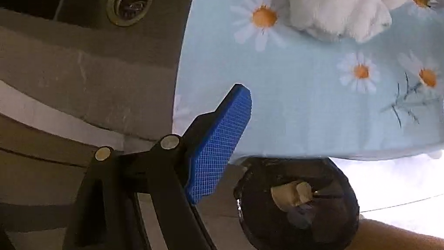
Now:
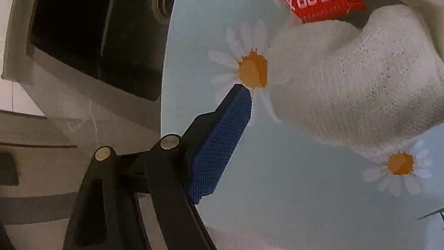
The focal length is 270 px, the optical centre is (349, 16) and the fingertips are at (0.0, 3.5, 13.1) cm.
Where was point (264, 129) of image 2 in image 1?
[273, 52]
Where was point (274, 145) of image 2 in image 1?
[281, 62]
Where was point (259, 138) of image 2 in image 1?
[272, 59]
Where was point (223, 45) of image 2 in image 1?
[241, 2]
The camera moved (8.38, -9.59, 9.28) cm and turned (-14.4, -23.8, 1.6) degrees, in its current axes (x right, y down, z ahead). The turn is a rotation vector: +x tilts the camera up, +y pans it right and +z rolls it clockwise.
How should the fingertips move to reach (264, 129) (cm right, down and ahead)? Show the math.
In image 1: (273, 52)
Lens distortion: large, but it has little effect on this depth
Corrected for the turn = (273, 52) rotated by (14.4, 23.8, -1.6) degrees = (388, -17)
Disparity in y = -17 − 129 = -146 px
Pixels from centre = -17 − 16 = -33 px
Depth = (focal length × move down − pixels from centre × move ahead) ÷ disparity = (270 × (-9.59) − (-33) × 9.28) ÷ (-146) = (-2589.3 − (-306.24)) ÷ (-146) = -2283.06 ÷ (-146) = 15.6 cm
Right of the camera ≈ -5.5 cm
Down from the camera ≈ 7.3 cm
Offset = (right, down, depth) − fingertips = (-5.5, 7.3, 15.6) − (0.0, 3.5, 13.1) = (-5.5, 3.8, 2.5) cm
Between the fingers? no
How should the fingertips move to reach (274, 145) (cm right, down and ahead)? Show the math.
In image 1: (281, 62)
Lens distortion: too large to triangulate
Depth ≈ 14.5 cm
Right of the camera ≈ -4.6 cm
Down from the camera ≈ 7.8 cm
Offset = (right, down, depth) − fingertips = (-4.6, 7.8, 14.5) − (0.0, 3.5, 13.1) = (-4.6, 4.3, 1.4) cm
Between the fingers? no
